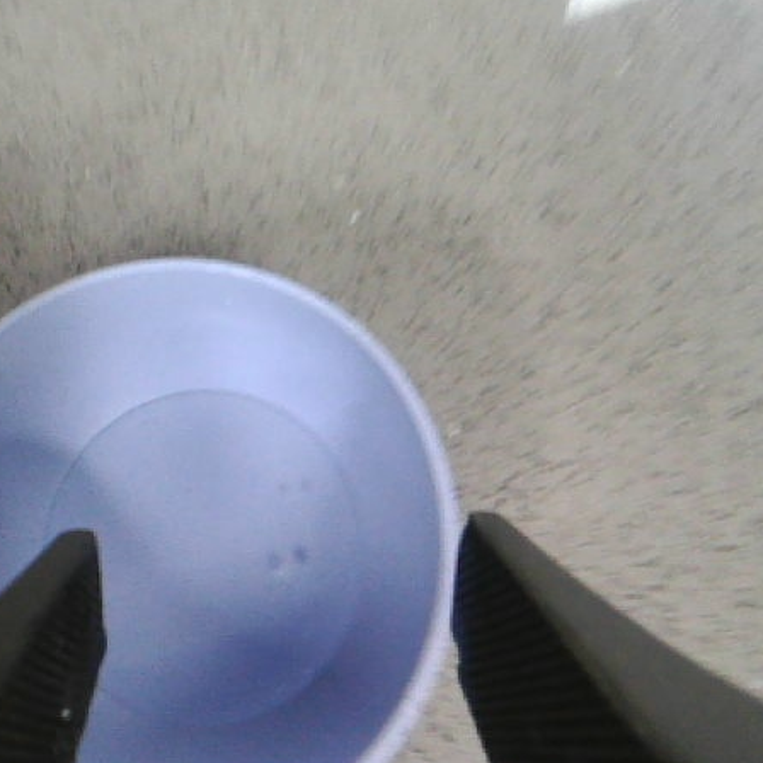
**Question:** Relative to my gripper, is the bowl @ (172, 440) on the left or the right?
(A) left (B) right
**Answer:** A

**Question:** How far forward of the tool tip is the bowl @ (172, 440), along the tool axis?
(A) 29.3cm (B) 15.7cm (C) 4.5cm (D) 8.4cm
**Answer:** B

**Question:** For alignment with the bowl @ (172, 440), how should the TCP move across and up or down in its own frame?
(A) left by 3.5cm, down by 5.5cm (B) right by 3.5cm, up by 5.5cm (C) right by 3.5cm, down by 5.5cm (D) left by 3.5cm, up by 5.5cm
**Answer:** A

